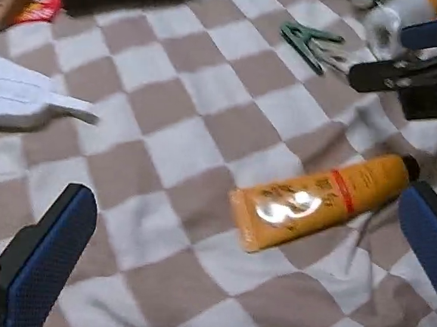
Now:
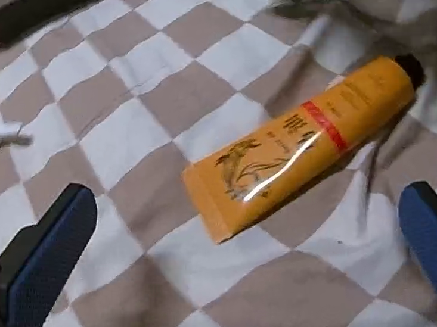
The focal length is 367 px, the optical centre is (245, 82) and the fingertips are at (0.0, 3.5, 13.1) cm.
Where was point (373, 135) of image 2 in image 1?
[371, 208]
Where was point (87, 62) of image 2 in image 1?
[158, 65]
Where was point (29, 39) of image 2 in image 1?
[100, 17]
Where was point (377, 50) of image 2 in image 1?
[391, 144]
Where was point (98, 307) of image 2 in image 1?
[146, 278]
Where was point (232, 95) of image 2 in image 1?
[278, 142]
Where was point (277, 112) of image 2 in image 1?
[310, 169]
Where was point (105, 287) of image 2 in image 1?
[153, 265]
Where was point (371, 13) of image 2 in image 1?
[394, 113]
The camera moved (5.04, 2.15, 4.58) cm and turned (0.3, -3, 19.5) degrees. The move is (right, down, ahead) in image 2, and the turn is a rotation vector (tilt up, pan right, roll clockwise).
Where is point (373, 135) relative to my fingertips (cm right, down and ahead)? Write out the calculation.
Same point in image 1: (371, 208)
Lens distortion: too large to triangulate
Depth by eye ≈ 14.3 cm
Right of the camera ≈ 5.2 cm
Down from the camera ≈ 2.2 cm
Offset = (right, down, depth) - fingertips = (5.2, 2.2, 14.3) - (0.0, 3.5, 13.1) = (5.2, -1.3, 1.2) cm
Is that point where the fingertips would close? no
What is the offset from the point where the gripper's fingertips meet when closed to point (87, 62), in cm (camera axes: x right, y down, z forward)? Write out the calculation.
Same point in image 1: (158, 65)
Lens distortion: too large to triangulate
Depth by eye ≈ 21.4 cm
Right of the camera ≈ -9.9 cm
Down from the camera ≈ -1.2 cm
Offset = (right, down, depth) - fingertips = (-9.9, -1.2, 21.4) - (0.0, 3.5, 13.1) = (-9.9, -4.7, 8.3) cm
Is that point where the fingertips would close? no
